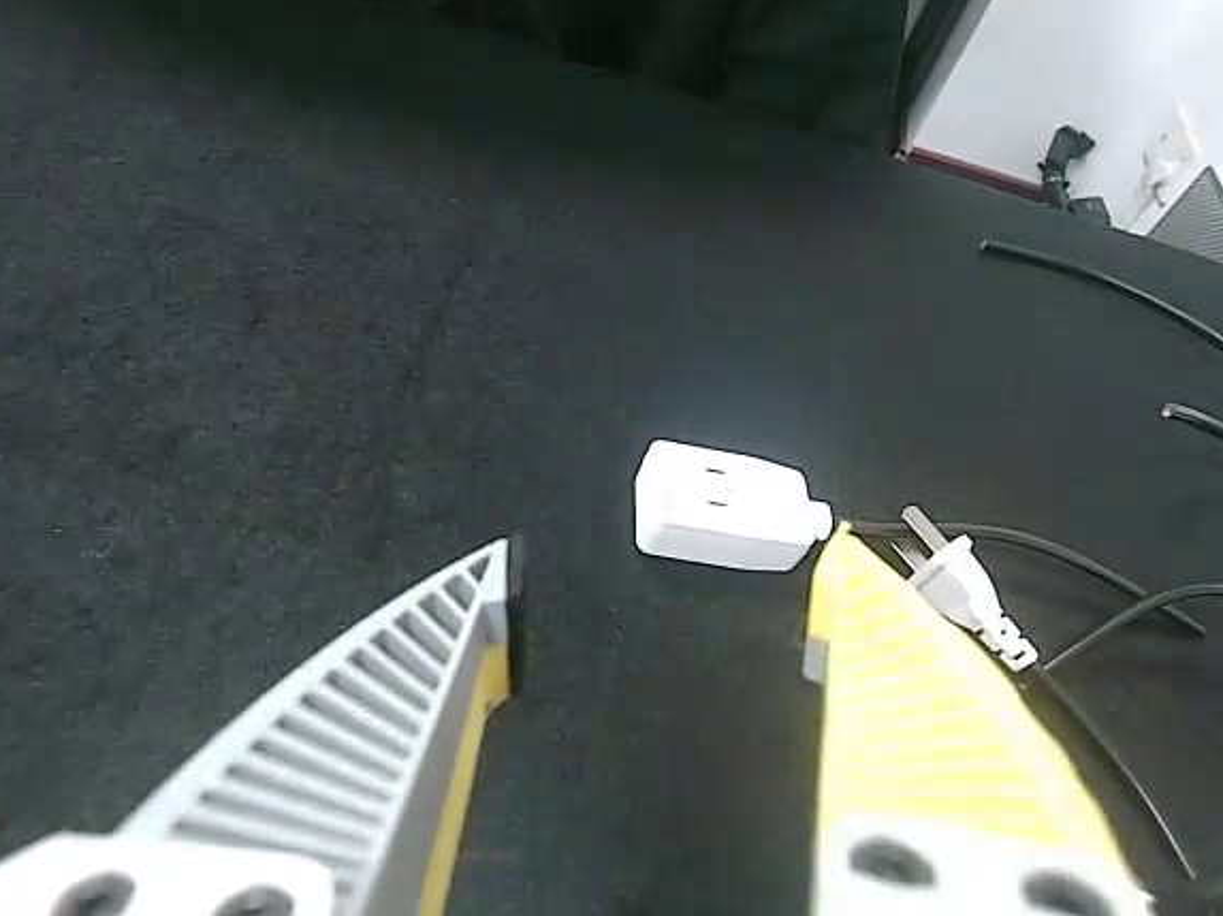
Estimate depth: the plug seen at (716,509). (in centimeters)
Answer: 27.0 centimeters
Does the plug seen at (716,509) fit in 8 centimeters of space side to side?
Answer: yes
How long is the plug seen at (716,509), as best you can tell in centimeters?
Answer: 5.9 centimeters
